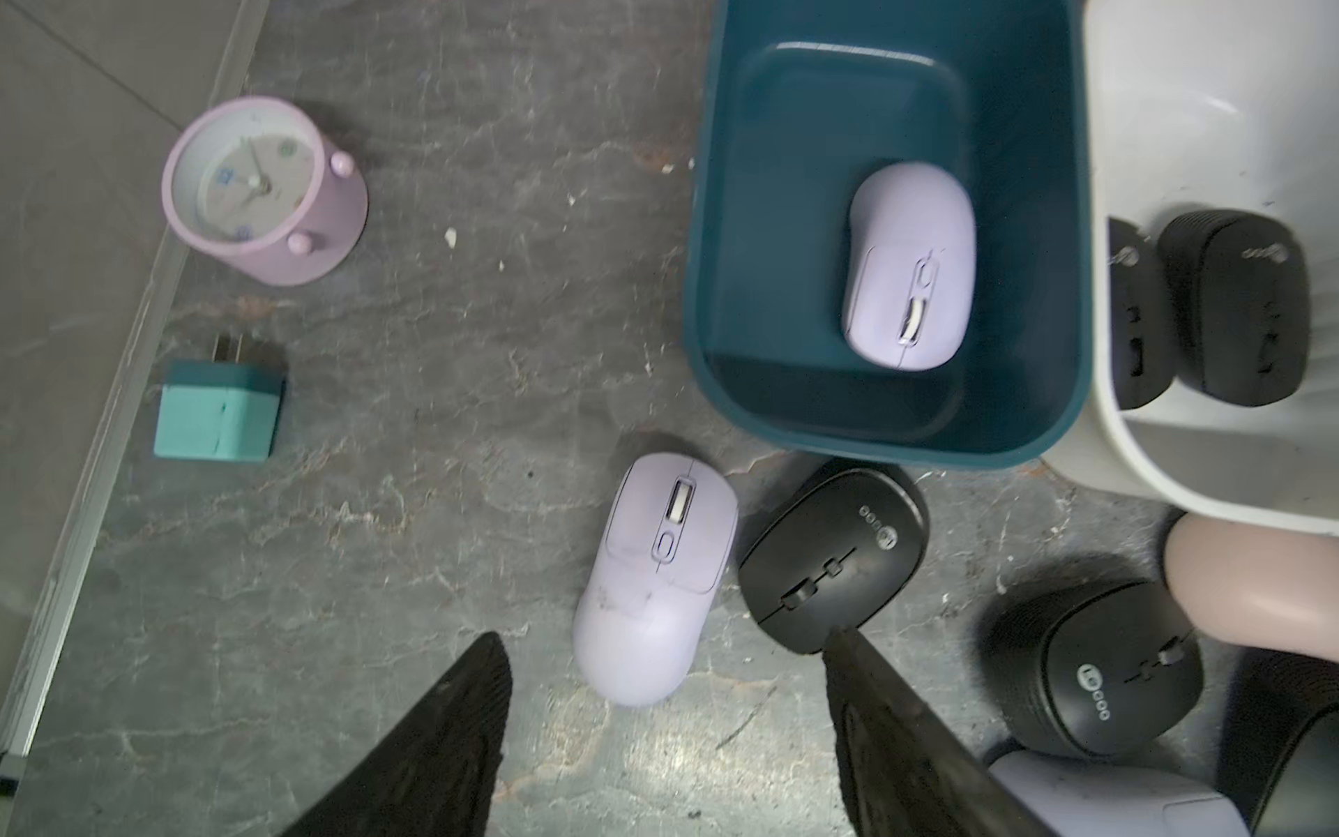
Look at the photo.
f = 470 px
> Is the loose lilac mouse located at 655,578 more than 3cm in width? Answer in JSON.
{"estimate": true}
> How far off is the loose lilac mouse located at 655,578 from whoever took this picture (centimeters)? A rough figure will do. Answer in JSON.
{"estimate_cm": 20}
